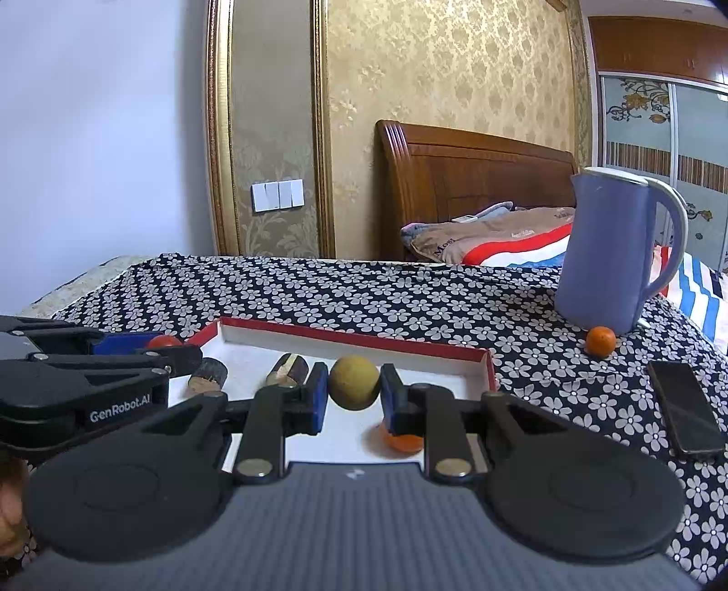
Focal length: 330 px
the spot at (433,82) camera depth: 131 cm
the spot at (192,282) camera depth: 62 cm
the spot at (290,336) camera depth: 38 cm
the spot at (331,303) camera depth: 52 cm
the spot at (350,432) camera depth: 28 cm
